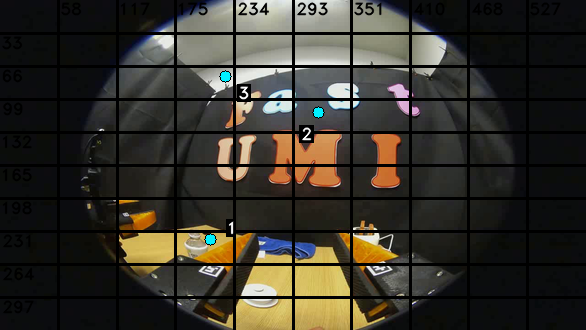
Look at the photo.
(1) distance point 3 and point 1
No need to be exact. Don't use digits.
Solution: Two thousand thirty-three millimetres
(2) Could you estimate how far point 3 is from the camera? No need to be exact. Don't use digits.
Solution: One thousand four hundred five millimetres
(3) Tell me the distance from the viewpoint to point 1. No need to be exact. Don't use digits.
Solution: Six hundred twenty-six millimetres
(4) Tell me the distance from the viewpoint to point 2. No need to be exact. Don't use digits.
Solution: Seven hundred eighty-six millimetres
